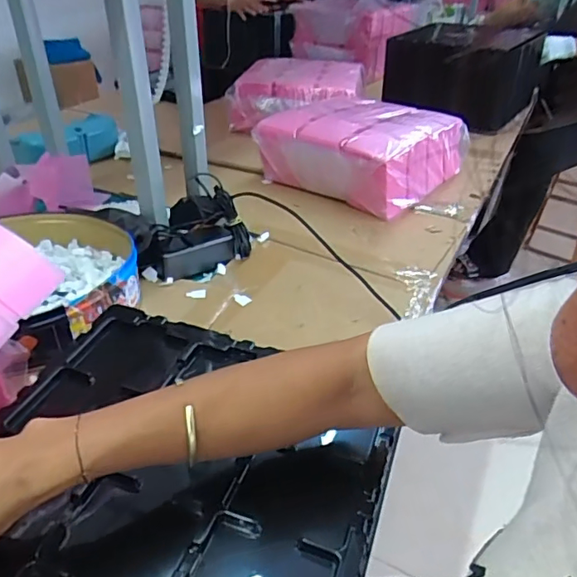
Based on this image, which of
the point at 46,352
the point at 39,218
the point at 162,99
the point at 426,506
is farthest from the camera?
the point at 162,99

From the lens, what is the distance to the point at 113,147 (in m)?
1.214

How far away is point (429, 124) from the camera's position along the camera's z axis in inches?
41.12

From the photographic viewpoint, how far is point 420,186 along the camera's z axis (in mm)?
1023

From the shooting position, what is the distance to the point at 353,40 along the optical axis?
5.531 ft

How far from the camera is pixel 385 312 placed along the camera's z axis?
74.4 centimetres

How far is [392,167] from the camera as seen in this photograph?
0.912 m

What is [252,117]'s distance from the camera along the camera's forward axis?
1.299 metres

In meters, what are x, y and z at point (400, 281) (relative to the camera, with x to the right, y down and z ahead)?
(0.173, -0.011, 0.823)

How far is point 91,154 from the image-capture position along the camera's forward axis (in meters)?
1.183

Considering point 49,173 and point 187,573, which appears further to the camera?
point 49,173

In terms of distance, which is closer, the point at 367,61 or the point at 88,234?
the point at 88,234

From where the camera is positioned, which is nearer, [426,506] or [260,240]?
[260,240]

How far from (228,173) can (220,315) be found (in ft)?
1.560

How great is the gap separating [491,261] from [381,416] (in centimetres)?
158.6

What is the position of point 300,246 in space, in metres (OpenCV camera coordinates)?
(0.020, -0.071, 0.901)

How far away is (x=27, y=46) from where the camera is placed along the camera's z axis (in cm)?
119.4

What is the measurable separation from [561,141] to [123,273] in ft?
5.232

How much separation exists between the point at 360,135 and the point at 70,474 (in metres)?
0.781

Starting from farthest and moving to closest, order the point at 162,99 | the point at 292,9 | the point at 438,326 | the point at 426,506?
1. the point at 292,9
2. the point at 162,99
3. the point at 426,506
4. the point at 438,326

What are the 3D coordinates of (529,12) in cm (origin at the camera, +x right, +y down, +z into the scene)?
(86.0, -98.7, 191.0)

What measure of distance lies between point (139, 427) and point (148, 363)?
204 millimetres

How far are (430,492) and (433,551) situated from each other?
0.123 metres
